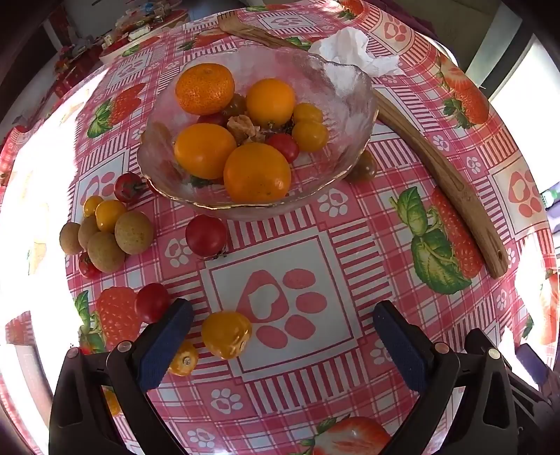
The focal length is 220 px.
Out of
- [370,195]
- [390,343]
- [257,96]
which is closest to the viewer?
[390,343]

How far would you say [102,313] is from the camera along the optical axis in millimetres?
107

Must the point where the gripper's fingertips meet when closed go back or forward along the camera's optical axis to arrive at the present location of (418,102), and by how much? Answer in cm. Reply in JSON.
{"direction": "forward", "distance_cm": 2.1}

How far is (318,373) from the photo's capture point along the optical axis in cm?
10.4

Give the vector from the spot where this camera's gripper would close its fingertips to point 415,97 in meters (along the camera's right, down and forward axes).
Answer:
(0.135, -0.177, 0.023)

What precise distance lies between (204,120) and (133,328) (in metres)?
0.137

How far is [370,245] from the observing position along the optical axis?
0.121m

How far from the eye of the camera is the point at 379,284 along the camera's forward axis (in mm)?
116

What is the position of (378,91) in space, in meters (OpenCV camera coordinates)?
(0.085, -0.129, 0.144)

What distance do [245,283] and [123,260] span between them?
81 millimetres

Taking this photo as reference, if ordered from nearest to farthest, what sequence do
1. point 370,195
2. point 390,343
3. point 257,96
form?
point 390,343 < point 257,96 < point 370,195

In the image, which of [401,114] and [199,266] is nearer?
[199,266]

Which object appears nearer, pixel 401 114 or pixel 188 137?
pixel 188 137

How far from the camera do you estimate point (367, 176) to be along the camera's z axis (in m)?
0.117

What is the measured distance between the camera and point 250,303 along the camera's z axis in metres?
0.113

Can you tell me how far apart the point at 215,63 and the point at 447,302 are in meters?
0.213

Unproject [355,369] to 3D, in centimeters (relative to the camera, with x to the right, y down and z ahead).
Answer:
(4.3, 7.6, 10.4)

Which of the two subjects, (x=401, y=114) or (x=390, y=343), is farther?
(x=401, y=114)

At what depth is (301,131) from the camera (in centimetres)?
11.6

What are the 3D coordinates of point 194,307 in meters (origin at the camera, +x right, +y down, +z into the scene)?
(-0.050, 0.039, 0.112)

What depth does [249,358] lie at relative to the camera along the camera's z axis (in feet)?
0.347

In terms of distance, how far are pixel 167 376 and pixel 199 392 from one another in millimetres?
23

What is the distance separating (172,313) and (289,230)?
0.251ft

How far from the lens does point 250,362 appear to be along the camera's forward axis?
0.345 feet

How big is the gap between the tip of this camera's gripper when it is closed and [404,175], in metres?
0.119

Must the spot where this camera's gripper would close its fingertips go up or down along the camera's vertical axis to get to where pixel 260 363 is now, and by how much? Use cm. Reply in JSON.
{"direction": "down", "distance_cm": 3.4}

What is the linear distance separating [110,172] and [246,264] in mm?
142
